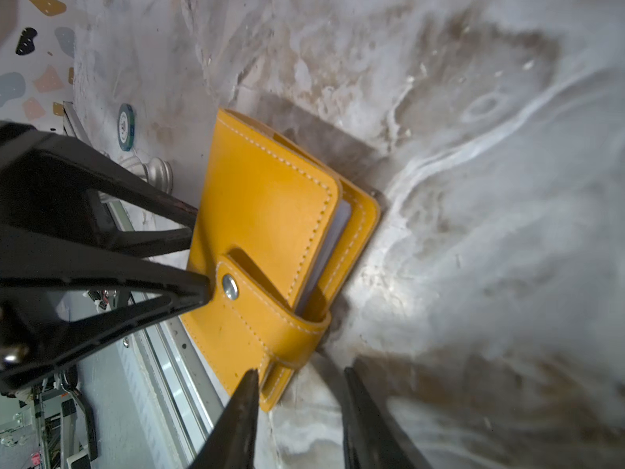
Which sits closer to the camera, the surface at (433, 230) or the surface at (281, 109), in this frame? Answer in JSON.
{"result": "surface at (433, 230)"}
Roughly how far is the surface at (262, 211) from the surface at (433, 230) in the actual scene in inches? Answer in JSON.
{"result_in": 2.1}
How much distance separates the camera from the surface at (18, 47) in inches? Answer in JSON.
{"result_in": 15.0}
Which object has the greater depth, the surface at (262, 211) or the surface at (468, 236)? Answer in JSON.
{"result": "surface at (262, 211)"}
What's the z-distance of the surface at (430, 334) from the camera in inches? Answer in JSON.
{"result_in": 3.1}
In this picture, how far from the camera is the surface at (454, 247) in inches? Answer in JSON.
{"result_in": 2.9}
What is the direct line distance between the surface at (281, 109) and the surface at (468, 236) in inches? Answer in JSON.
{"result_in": 3.2}
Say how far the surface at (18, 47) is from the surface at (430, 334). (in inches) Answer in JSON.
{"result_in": 25.2}
